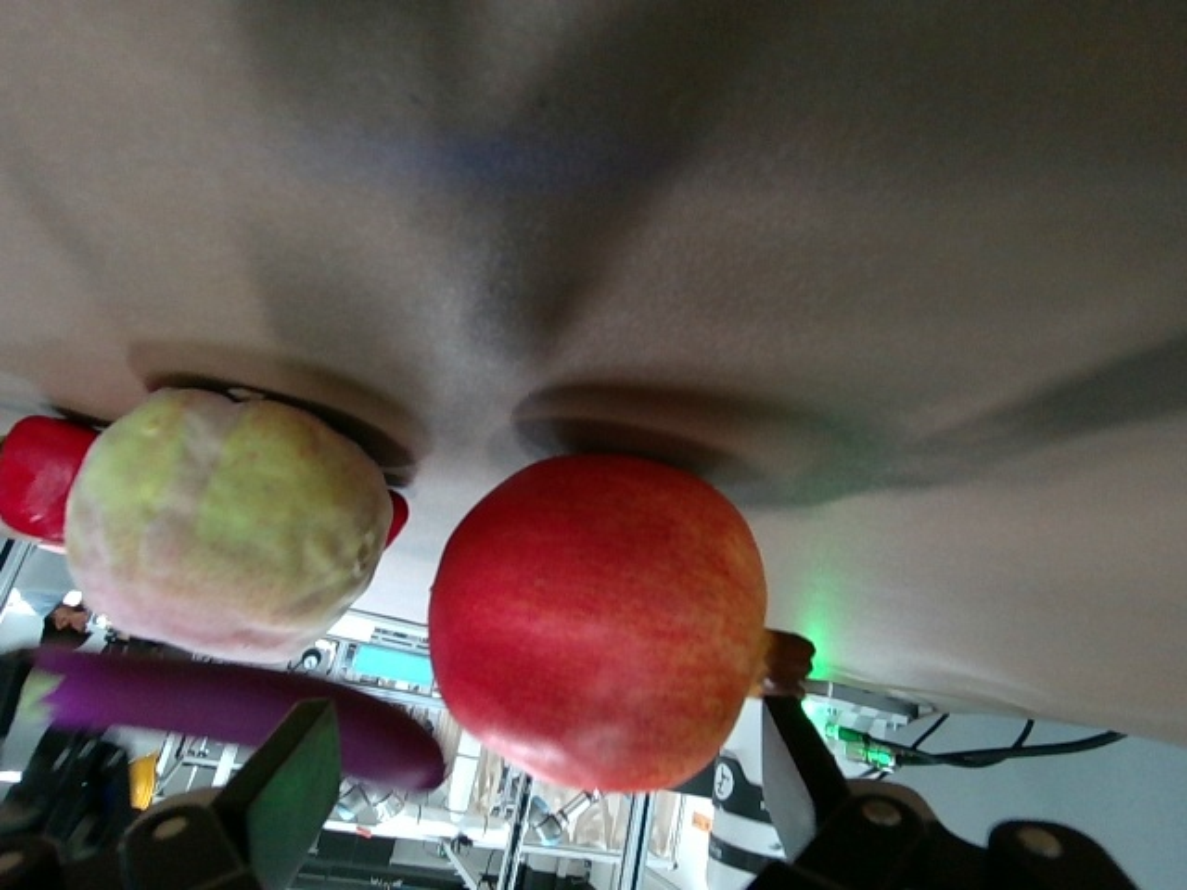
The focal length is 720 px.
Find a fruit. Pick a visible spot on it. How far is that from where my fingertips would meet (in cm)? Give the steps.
Where the fingertips would meet: pixel (550, 709), depth: about 16.4 cm
Fruit: pixel (599, 640), depth: about 14.1 cm
Forward = object depth - fingertip depth = 14.1 - 16.4 = -2.3 cm
Right of the fingertips: about 1.1 cm
Down from the fingertips: about -2.2 cm
Total distance = sqrt(forward^2 + right^2 + down^2) = sqrt((-2.3)^2 + 1.1^2 + (-2.2)^2) = 3.4 cm
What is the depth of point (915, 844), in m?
0.097
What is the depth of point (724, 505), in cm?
16.8
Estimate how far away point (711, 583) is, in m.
0.148
